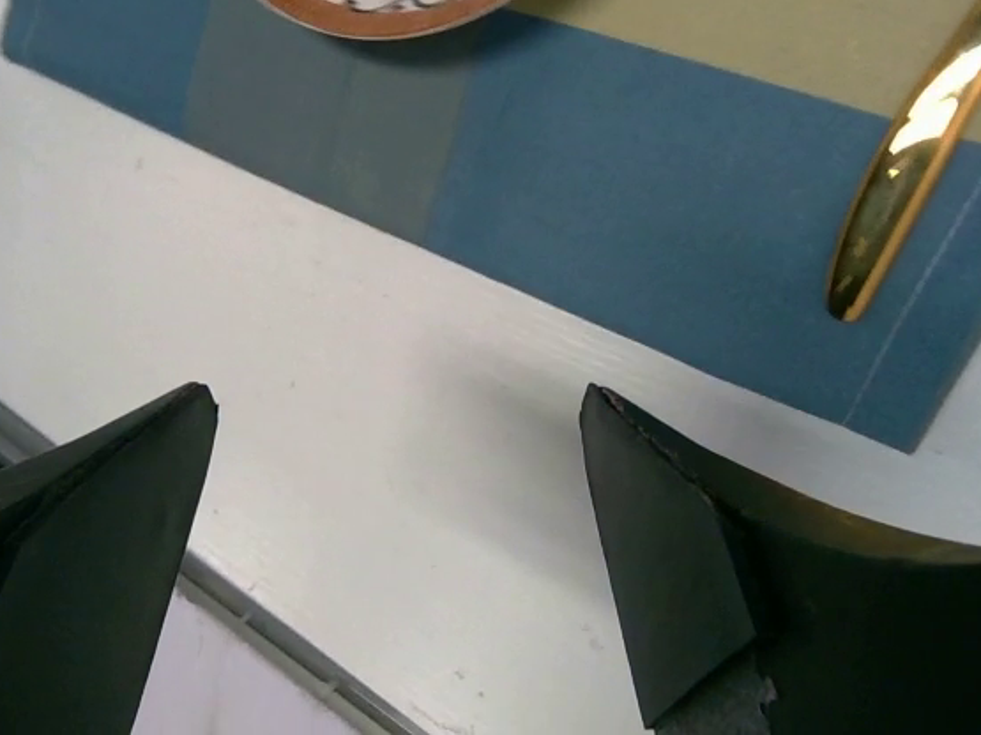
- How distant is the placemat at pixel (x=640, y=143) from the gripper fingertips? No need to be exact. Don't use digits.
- One hundred forty-two millimetres
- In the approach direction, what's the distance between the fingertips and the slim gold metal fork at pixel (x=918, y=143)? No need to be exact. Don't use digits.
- Eighty-four millimetres
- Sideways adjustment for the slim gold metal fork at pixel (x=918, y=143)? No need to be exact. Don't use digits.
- One hundred forty-eight millimetres right
